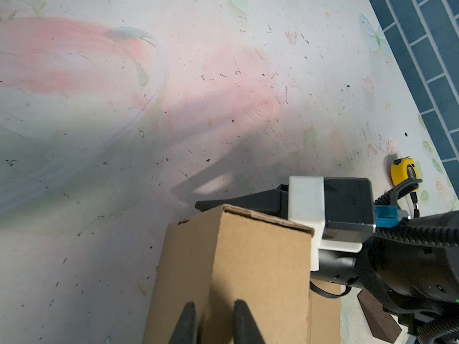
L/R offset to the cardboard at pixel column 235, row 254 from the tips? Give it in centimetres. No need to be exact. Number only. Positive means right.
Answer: 1
